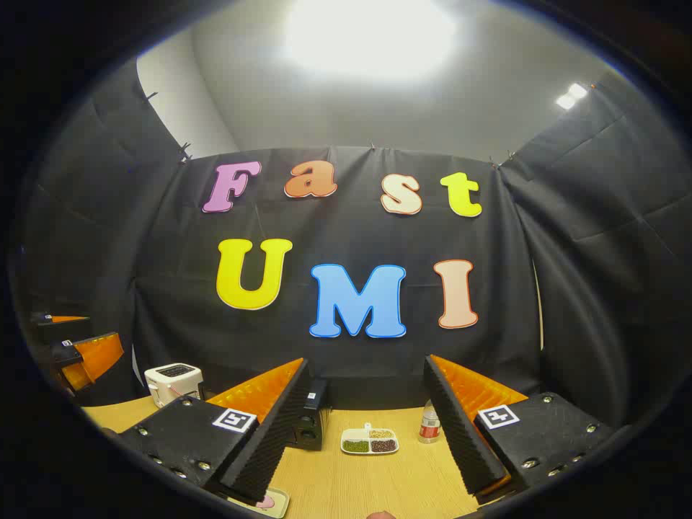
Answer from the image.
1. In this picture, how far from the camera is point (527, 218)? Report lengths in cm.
The camera is 80.4 cm from point (527, 218).
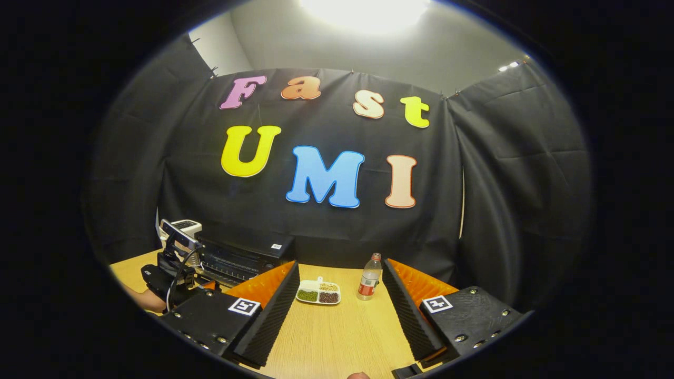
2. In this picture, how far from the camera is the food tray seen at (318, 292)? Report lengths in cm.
The camera is 49.7 cm from the food tray seen at (318, 292).
